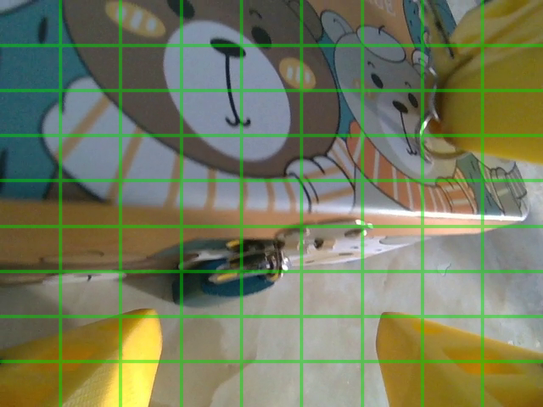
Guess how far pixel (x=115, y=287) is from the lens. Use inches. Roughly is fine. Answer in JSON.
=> {"value_in": 4}
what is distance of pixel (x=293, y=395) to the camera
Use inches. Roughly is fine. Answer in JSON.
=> {"value_in": 5}
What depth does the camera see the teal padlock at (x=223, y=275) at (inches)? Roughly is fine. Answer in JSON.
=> {"value_in": 3}
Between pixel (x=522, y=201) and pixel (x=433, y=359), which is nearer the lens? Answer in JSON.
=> {"value": "pixel (x=433, y=359)"}
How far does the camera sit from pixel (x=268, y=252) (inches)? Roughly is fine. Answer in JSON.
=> {"value_in": 3}
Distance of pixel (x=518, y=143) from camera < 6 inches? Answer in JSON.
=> {"value": true}
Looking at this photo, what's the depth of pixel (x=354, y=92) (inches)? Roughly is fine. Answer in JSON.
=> {"value_in": 3}
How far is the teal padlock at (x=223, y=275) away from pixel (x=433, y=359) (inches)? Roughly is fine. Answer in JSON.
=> {"value_in": 2}
